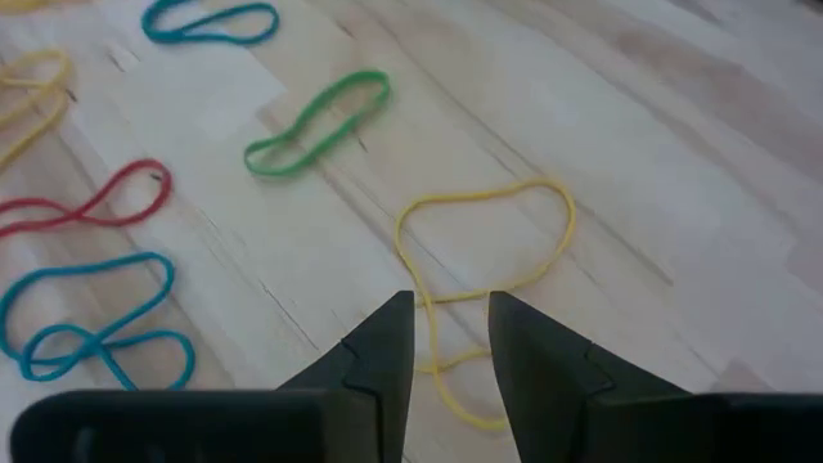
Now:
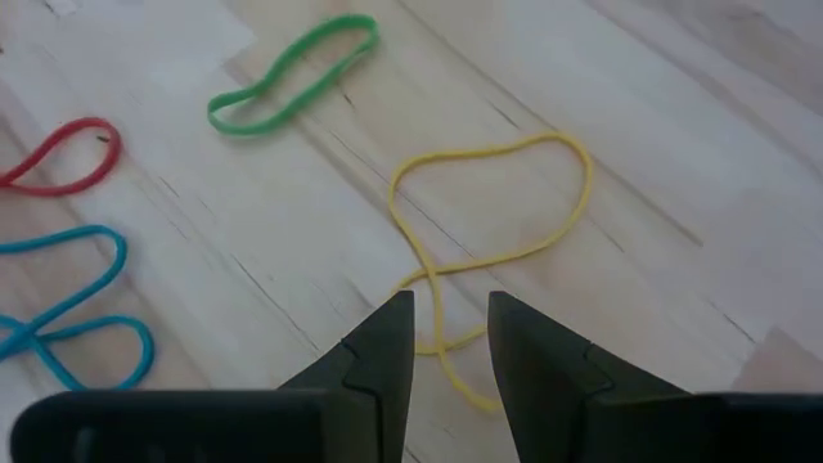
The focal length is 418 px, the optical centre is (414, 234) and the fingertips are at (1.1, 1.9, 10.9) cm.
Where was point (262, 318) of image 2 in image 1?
[285, 336]
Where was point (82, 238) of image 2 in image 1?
[138, 262]
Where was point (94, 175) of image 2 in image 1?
[149, 208]
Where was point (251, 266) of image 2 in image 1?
[276, 291]
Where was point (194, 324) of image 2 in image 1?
[228, 339]
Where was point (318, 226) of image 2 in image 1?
[333, 258]
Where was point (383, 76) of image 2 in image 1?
[394, 125]
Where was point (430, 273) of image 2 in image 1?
[427, 301]
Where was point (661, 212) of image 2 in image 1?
[635, 251]
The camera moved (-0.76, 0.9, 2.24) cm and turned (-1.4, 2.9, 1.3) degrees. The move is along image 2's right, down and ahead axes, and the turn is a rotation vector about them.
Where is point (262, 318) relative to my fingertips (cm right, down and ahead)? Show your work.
Same point in image 1: (285, 336)
Lens distortion: small
Without the rotation = (285, 336) rotated by (1.4, -2.9, -1.3) degrees = (265, 330)
Shift in y = 330 − 318 = 12 px
Pixels from centre = 330 − 234 = 96 px
Depth = (focal length × move down − pixels from centre × move ahead) ÷ shift = (418 × 0.9 − 96 × 2.24) ÷ 12 = (376.2 − 215.04) ÷ 12 = 161.16 ÷ 12 = 13.4 cm
Right of the camera = (x − centre x) × depth ÷ focal length = (262 − 414) × 13.4 ÷ 418 = -4.9 cm
Down from the camera = (y − centre y) × depth ÷ focal length = (318 − 234) × 13.4 ÷ 418 = 2.7 cm
Offset = (right, down, depth) − fingertips = (-4.9, 2.7, 13.4) − (1.1, 1.9, 10.9) = (-6.0, 0.8, 2.5) cm
Would the fingertips close on that exact spot? no
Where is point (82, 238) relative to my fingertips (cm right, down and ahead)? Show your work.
Same point in image 1: (138, 262)
Lens distortion: small
Without the rotation = (138, 262) rotated by (1.4, -2.9, -1.3) degrees = (108, 259)
Shift in x = 108 − 82 = 26 px
Pixels from centre = 108 − 414 = -306 px
Depth = (focal length × move right − pixels from centre × move ahead) ÷ shift = (418 × (-0.76) − (-306) × 2.24) ÷ 26 = (-317.68 − (-685.44)) ÷ 26 = 367.76 ÷ 26 = 14.1 cm
Right of the camera = (x − centre x) × depth ÷ focal length = (82 − 414) × 14.1 ÷ 418 = -11.2 cm
Down from the camera = (y − centre y) × depth ÷ focal length = (238 − 234) × 14.1 ÷ 418 = 0.1 cm
Offset = (right, down, depth) − fingertips = (-11.2, 0.1, 14.1) − (1.1, 1.9, 10.9) = (-12.3, -1.8, 3.2) cm
Would the fingertips close on that exact spot? no
